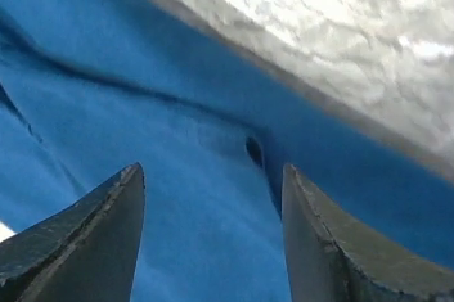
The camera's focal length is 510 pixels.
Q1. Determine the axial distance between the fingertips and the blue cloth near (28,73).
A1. 2.7 in

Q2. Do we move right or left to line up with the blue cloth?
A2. Left

